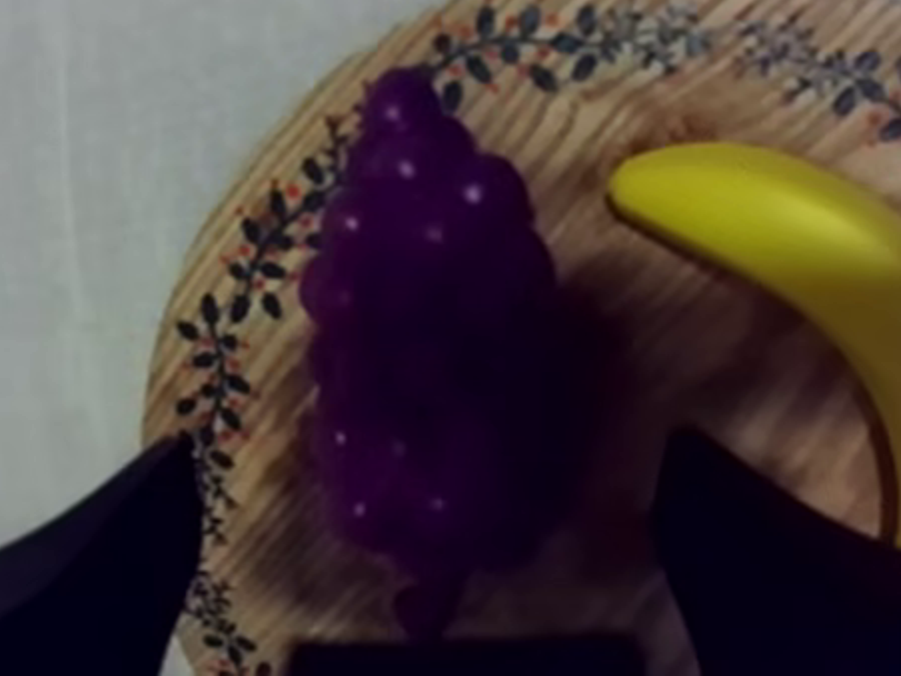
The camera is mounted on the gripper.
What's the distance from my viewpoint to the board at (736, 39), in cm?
Approx. 17.0 cm

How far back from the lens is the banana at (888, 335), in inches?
Approx. 5.6 in

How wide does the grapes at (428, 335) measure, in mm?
Approx. 56 mm

